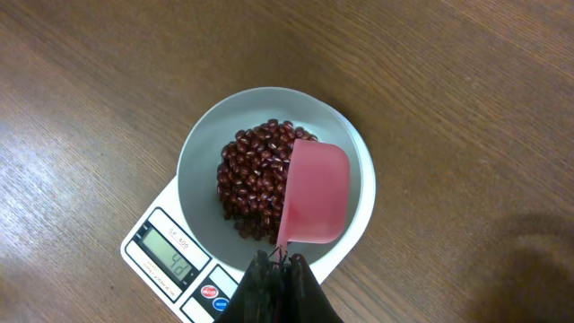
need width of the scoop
0.9 inches
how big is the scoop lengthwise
1.6 inches
